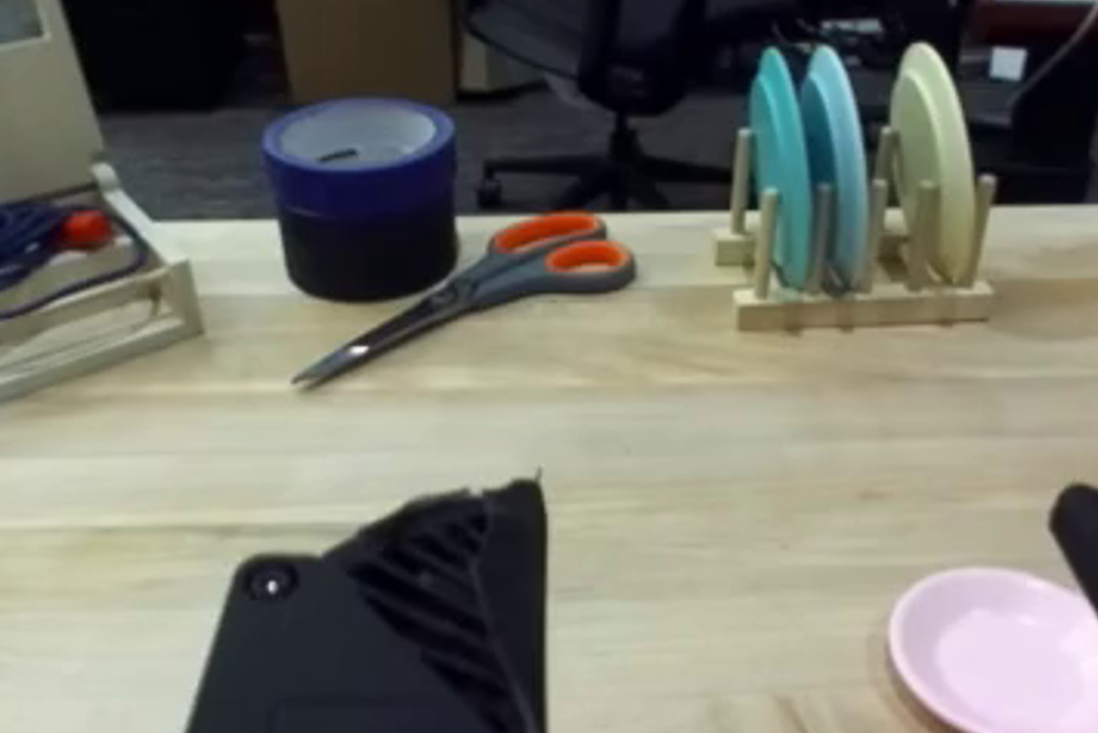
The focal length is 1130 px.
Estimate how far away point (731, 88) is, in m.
3.036
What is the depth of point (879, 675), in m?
0.377
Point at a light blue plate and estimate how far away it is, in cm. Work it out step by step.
Position in the image: (774, 94)
Opposite edges: (777, 50), (785, 282)
Apparent size = √((785 − 777)² + (282 − 50)²) = 232 px
Real size ≈ 10.6 cm
Distance = focal length × real size / apparent size = 1130 × 10.6 / 232 = 51.6 cm
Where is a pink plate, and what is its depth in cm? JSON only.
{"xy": [1000, 644], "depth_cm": 38.1}
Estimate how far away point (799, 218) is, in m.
0.507
